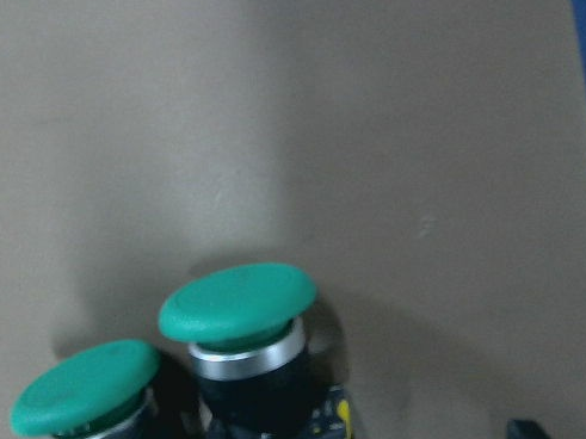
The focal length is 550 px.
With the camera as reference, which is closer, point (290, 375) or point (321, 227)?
point (290, 375)

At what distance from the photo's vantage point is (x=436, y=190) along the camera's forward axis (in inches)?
5.89

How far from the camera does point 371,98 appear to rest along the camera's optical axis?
0.480 feet

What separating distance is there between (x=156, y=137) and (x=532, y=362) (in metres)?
0.123

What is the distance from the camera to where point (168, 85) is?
5.85 inches

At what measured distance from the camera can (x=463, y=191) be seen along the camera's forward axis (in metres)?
0.149

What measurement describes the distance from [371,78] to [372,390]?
0.290ft

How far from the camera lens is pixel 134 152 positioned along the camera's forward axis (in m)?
0.152

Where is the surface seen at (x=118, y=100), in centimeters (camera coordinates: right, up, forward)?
(-4.7, 3.2, 15.0)

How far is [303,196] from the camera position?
15.1cm

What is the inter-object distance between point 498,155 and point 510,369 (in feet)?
0.201

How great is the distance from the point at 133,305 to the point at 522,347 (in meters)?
0.112

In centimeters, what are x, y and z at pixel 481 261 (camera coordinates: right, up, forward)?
(5.2, -1.2, 15.2)

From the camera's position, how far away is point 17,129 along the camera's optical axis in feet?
0.501

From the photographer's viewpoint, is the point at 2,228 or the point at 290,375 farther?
the point at 2,228

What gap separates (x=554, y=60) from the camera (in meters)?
0.143

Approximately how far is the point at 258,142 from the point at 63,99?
2.12 inches

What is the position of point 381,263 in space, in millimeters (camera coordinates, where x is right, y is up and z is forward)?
(25, -12, 154)

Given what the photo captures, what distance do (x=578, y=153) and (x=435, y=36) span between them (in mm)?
49

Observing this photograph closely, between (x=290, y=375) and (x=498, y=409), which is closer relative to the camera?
(x=290, y=375)

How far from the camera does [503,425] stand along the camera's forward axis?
160mm
